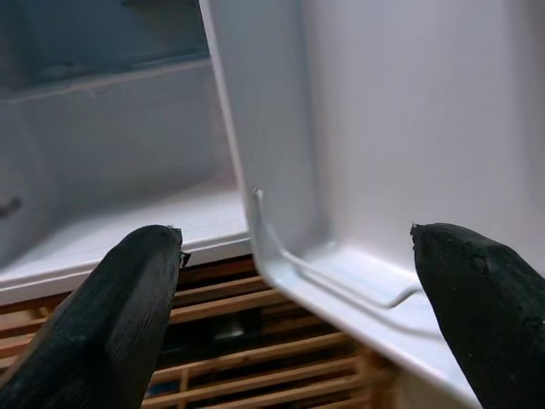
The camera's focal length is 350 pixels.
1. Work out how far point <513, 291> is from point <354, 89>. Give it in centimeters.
About 21.3 cm apart.
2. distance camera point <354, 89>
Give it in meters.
Looks like 0.253 m.
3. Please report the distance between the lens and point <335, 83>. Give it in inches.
The depth is 10.5 in.
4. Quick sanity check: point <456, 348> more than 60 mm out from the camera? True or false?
true
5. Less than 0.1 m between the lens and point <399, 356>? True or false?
false
